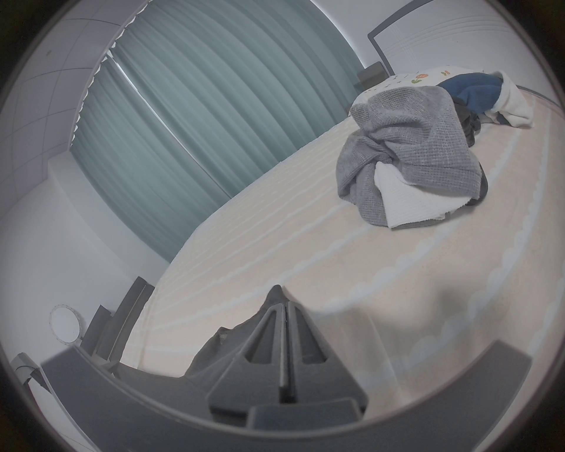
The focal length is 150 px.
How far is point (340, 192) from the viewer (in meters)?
0.256

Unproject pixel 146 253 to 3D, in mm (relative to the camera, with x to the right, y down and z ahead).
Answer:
(-2117, 430, 1866)

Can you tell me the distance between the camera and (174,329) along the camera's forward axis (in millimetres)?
298

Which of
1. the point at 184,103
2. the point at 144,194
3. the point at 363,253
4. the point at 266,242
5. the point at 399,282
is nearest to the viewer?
the point at 399,282

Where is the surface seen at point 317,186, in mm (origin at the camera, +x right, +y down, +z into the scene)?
(91, -100, 374)

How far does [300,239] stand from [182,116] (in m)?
1.674

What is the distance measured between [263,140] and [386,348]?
57.74 inches

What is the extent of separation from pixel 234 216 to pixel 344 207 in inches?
21.70

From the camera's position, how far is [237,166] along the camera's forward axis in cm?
136.9

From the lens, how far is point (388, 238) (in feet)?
0.515

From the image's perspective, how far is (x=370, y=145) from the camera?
192mm

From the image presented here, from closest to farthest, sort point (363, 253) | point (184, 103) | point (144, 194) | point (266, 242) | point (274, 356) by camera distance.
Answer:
1. point (274, 356)
2. point (363, 253)
3. point (266, 242)
4. point (184, 103)
5. point (144, 194)

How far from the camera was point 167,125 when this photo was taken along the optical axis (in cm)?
112.4

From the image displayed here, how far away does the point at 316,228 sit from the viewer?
25.6 cm

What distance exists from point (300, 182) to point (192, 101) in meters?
1.453

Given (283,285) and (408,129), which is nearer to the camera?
(408,129)

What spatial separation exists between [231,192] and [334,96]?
4.428ft

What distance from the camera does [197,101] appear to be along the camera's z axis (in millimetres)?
1037

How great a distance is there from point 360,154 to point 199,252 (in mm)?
692

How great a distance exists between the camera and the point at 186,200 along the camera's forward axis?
1.582 meters

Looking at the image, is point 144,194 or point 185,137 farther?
point 144,194

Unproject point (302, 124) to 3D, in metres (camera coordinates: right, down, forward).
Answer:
(0.183, -0.884, 1.176)

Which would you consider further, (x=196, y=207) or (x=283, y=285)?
(x=196, y=207)
